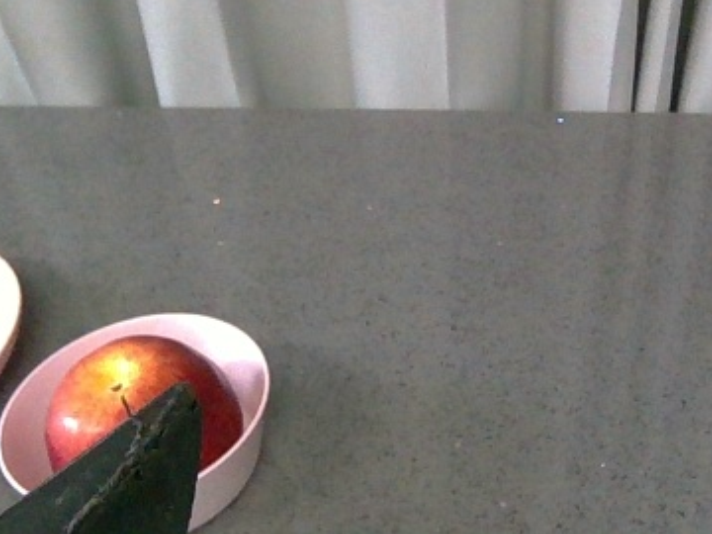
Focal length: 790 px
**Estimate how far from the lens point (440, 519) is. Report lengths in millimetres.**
358

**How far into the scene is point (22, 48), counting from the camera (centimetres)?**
75.3

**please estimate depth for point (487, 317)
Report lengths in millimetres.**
468

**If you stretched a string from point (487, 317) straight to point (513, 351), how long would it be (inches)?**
1.3

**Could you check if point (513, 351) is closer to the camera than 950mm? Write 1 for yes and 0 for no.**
1

